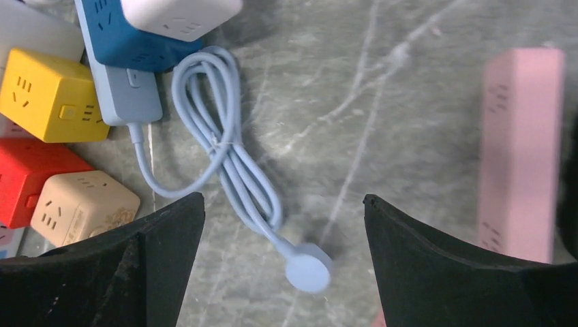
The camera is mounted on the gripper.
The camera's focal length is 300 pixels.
[request] Which of the pink power strip at 524,73 and the white plug at 181,20 has the smaller distance to the fingertips? Answer in a sentence.
[reply] My pick is the white plug.
[request] how far forward must the claw go to be level with the red plastic cube plug at 35,159
Tell me briefly.
[reply] 0.085m along the approach axis.
[request] The gripper needs to line up with the red plastic cube plug at 35,159; what side-to-side move does that take? Tell me briefly.
[reply] Just about 0.223m to the left.
